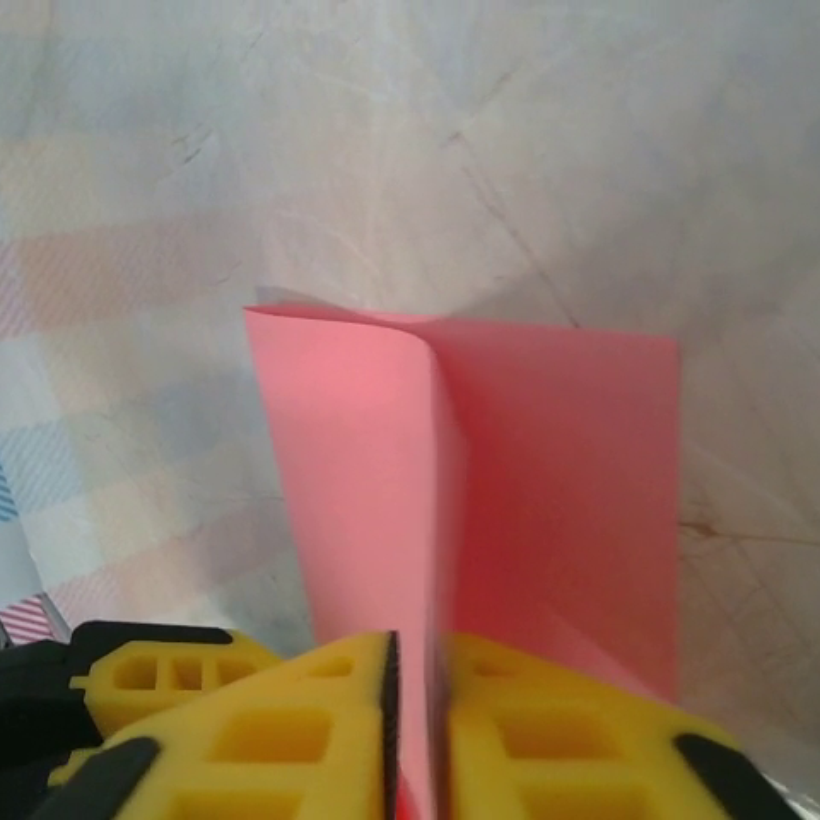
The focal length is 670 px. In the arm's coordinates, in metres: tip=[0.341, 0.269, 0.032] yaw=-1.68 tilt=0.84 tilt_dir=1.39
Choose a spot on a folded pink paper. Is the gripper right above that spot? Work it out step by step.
Folded pink paper: at (547, 462)
Going straight down, the gripper lands at: (518, 594)
Gap right in the picture ≈ 0.004 m
Gap up in the picture ≈ 0.026 m
Picture right, in the arm's axes = (cos(yaw), sin(yaw)) = (cos(-1.68), sin(-1.68)) = (-0.109, -0.994)
Picture up, in the arm's axes = (-sin(yaw), cos(yaw)) = (0.994, -0.109)
Move = gap right × picture right + gap up × picture up = 0.004 × (-0.109, -0.994) + 0.026 × (0.994, -0.109) = (0.025, -0.007) m
New position = tip + move = (0.341, 0.269) + (0.025, -0.007) = (0.366, 0.262) m
Length of the move = √(0.025² + (-0.007)²) = 0.026 m
Lined up (within 0.02 m)? 0.026 ≥ 0.02, so no
